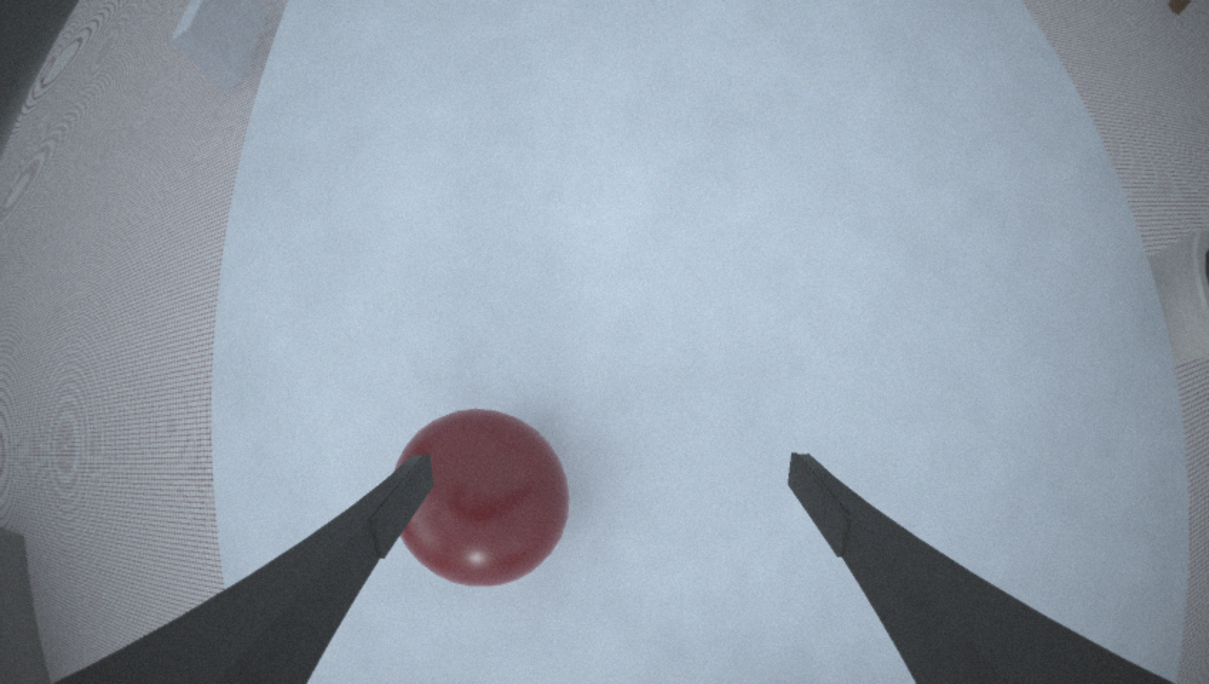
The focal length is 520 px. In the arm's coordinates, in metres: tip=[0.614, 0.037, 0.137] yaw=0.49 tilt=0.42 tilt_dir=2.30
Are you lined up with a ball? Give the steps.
Ball: at (486, 499)
Going straight down, the gripper lands at: (631, 466)
Offset right in the image: about -0.043 m
Offset up in the image: about -0.010 m
Image right, in the arm's axes = (cos(yaw), sin(yaw)) = (cos(0.49), sin(0.49)) = (0.882, 0.471)
Image up, in the arm's axes = (-sin(yaw), cos(yaw)) = (-0.471, 0.882)
Move = offset right * image right + offset up * image up = -0.043 * (0.882, 0.471) + (-0.010) * (-0.471, 0.882) = (-0.033, -0.029) m
Target = tip + move = (0.614, 0.037) + (-0.033, -0.029) = (0.581, 0.008) m
Length of the move = sqrt((-0.033)^2 + (-0.029)^2) = 0.044 m
Lined up (within 0.02 m)? 0.044 >= 0.02, so no
